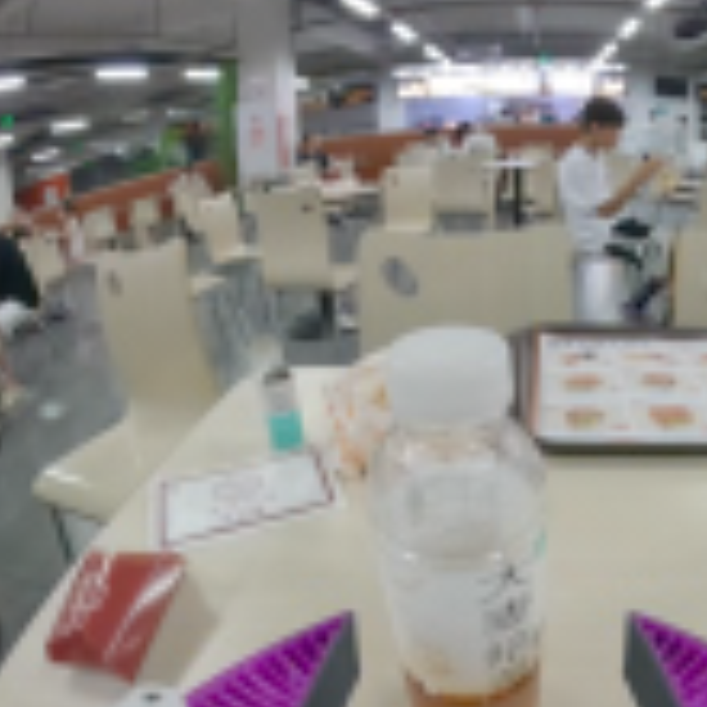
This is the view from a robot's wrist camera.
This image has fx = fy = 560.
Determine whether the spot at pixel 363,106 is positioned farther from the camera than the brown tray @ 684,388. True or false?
true

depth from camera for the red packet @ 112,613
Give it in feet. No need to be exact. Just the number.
1

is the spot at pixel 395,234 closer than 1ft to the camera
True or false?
false

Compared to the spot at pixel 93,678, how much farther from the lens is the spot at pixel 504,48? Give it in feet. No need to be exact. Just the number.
22

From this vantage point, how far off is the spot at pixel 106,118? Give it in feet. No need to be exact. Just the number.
24

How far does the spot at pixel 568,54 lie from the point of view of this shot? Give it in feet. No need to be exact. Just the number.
22

